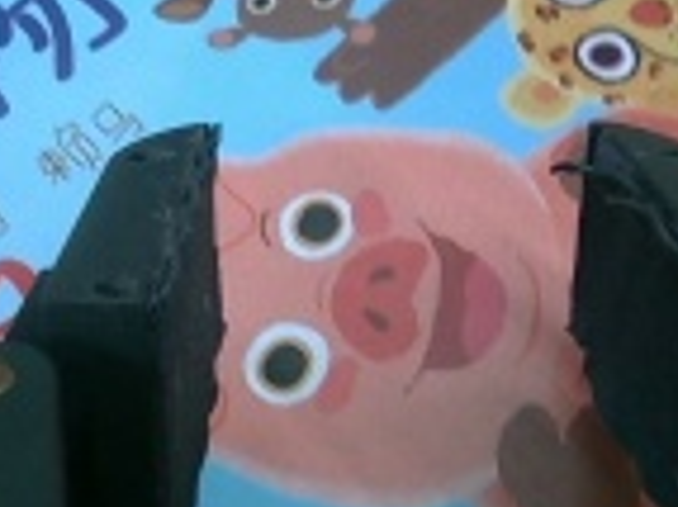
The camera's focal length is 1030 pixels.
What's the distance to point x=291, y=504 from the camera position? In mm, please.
Looks like 115 millimeters.
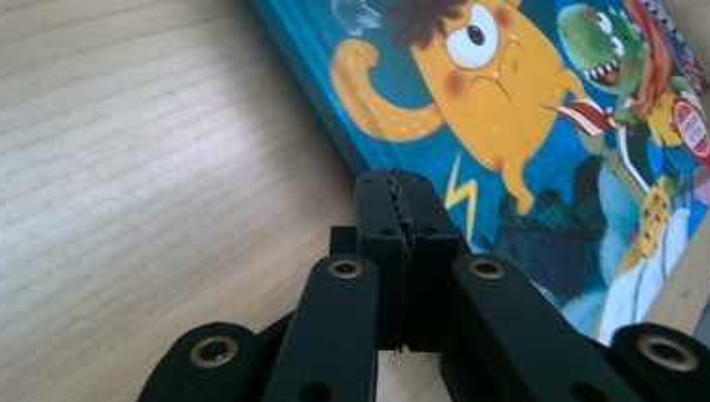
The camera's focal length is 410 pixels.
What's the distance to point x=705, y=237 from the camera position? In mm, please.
Looks like 254 millimeters.
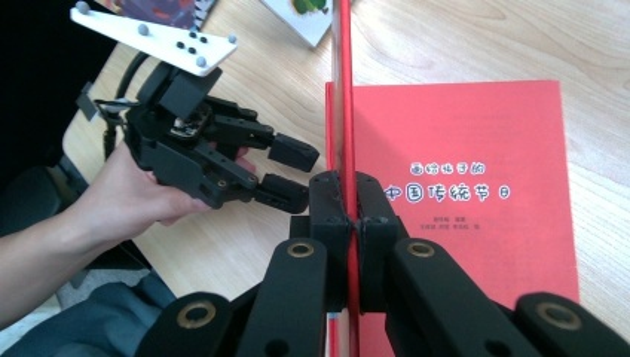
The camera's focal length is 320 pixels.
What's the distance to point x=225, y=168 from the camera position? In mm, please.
Looks like 212 millimeters.
